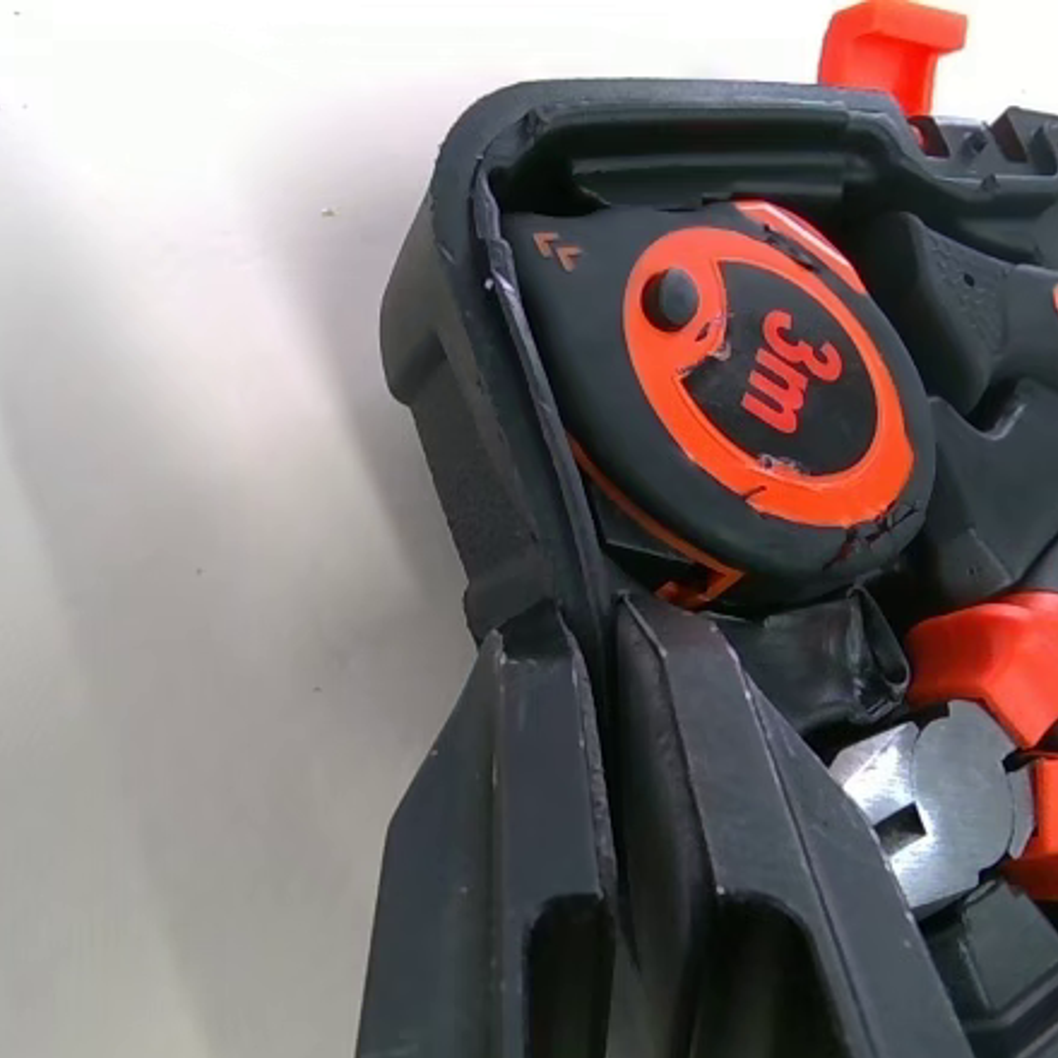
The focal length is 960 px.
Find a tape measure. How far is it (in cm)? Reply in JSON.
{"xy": [741, 397], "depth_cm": 11.3}
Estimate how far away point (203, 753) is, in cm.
11.3
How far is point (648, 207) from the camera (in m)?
0.123
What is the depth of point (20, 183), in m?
0.128
